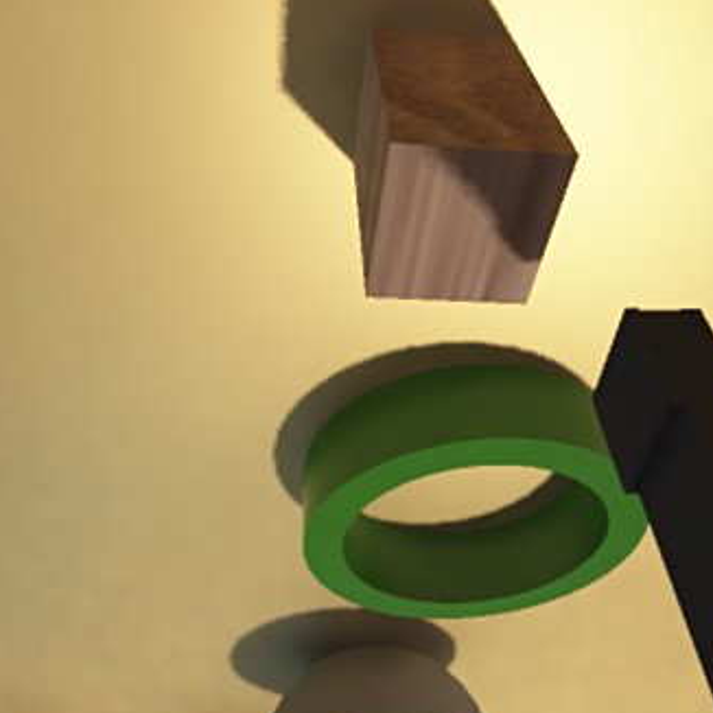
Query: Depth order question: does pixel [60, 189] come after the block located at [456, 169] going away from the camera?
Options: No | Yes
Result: Yes
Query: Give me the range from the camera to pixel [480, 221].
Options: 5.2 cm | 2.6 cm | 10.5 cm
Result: 10.5 cm
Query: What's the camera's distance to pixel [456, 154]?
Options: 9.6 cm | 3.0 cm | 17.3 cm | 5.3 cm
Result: 9.6 cm
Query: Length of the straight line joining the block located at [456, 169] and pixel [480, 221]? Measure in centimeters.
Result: 1.1 cm
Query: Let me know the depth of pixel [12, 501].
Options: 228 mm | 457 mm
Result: 228 mm
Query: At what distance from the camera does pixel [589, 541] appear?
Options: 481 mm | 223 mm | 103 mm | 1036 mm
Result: 223 mm
